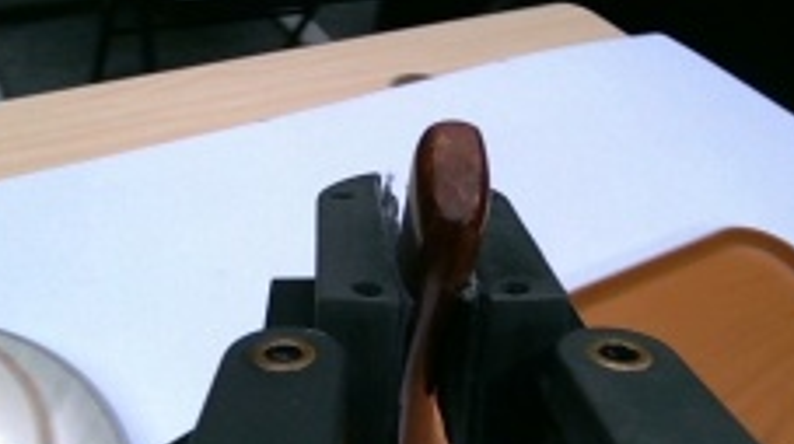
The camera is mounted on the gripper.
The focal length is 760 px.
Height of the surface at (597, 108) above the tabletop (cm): 0.0
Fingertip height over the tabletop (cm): 20.4
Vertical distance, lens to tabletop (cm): 28.0
